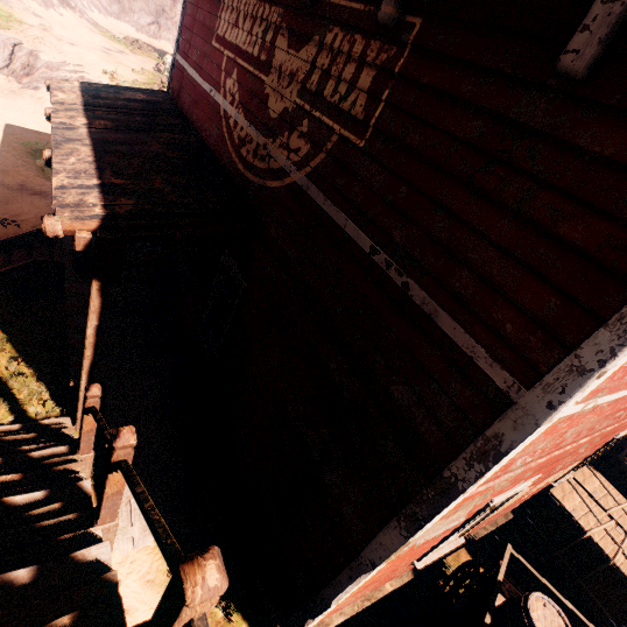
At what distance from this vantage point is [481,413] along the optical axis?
2461 millimetres

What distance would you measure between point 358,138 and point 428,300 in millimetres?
1722

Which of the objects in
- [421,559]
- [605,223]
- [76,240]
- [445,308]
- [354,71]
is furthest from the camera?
[421,559]

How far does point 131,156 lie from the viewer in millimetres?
5529

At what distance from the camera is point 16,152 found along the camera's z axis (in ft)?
40.0

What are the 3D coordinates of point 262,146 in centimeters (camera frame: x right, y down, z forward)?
(-67, -221, 492)

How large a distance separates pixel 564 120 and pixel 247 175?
4046 millimetres

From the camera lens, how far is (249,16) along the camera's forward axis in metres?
5.35

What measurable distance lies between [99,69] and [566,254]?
23.1 meters

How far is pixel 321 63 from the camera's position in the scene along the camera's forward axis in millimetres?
3942

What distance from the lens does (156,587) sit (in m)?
4.90

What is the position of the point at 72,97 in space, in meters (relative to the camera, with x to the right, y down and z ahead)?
(-4.60, -4.14, 7.05)

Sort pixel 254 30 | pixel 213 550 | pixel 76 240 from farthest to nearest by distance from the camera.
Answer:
pixel 254 30 → pixel 76 240 → pixel 213 550

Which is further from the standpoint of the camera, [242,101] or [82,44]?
[82,44]

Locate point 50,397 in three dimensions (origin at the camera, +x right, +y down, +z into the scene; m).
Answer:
(-4.46, 1.43, 6.27)

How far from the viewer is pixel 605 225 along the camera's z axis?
6.41ft

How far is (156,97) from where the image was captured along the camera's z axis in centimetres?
819

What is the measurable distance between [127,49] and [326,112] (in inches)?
1110

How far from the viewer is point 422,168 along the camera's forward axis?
9.46ft

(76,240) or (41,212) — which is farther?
(41,212)

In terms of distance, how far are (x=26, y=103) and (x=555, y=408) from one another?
2069cm

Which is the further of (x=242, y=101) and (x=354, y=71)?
(x=242, y=101)

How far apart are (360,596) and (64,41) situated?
26589mm
